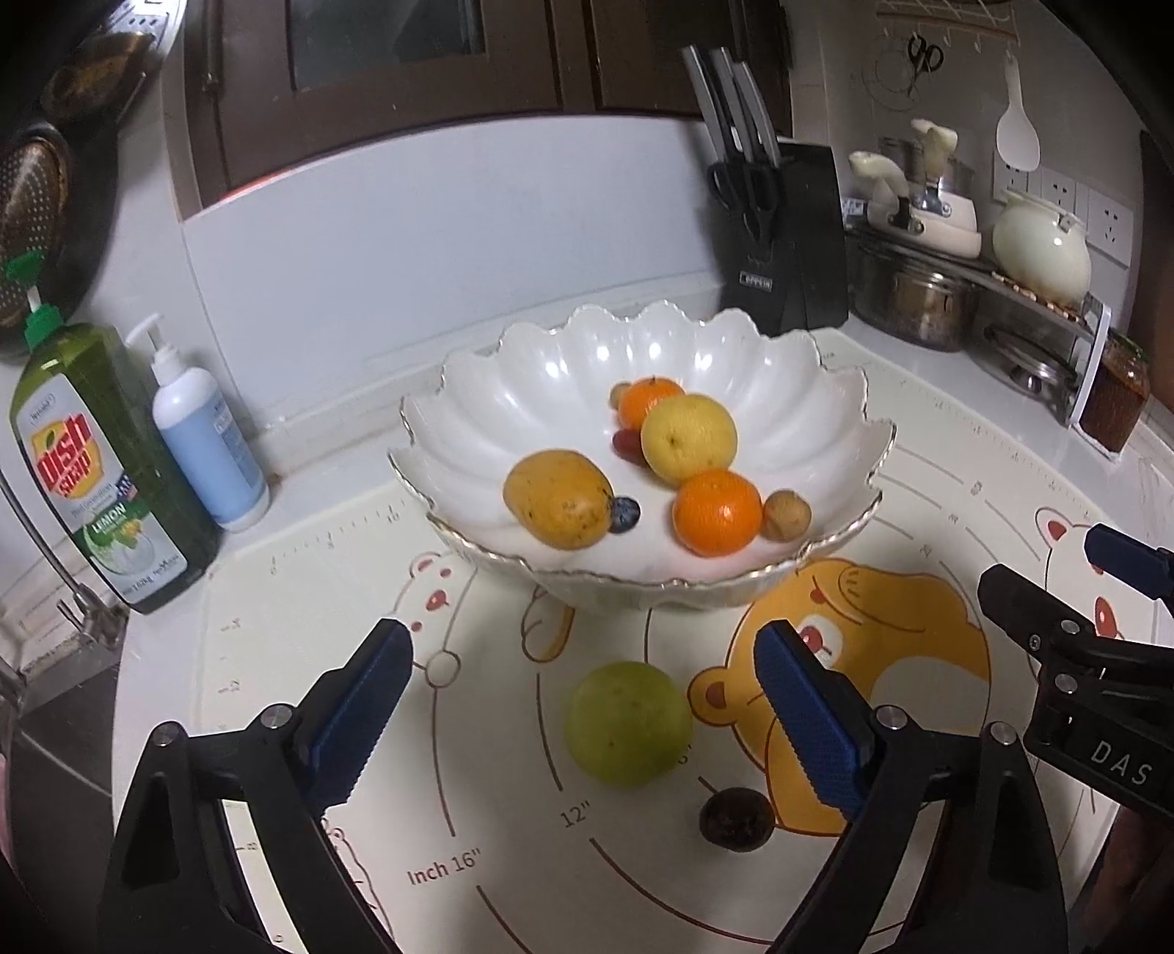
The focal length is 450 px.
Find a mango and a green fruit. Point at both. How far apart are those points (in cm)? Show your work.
Mango: at (558, 499), depth ≈ 21.9 cm
Green fruit: at (628, 723), depth ≈ 13.7 cm
Offset across the image ≈ 8.0 cm
Depth offset = 21.9 - 13.7 = 8.2 cm
Distance = sqrt(offset across the image^2 + depth offset^2) = sqrt(8.0^2 + 8.2^2) = 11.5 cm
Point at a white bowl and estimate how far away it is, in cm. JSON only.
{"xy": [808, 381], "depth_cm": 27.8}
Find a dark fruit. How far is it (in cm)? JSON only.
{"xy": [736, 817], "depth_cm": 12.0}
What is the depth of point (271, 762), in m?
0.053
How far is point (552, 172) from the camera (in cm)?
33.0
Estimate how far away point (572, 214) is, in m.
0.364
